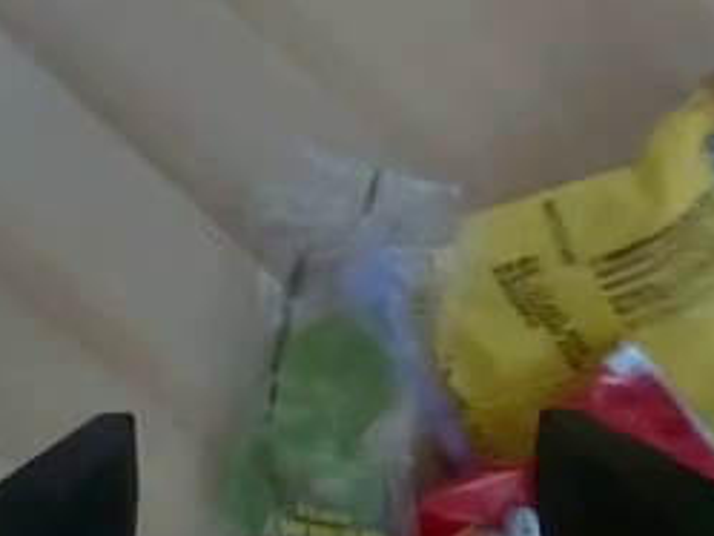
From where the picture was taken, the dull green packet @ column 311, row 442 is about 15.7 cm away.
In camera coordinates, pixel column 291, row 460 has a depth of 15.6 cm.
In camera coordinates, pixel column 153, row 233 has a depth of 14.8 cm.
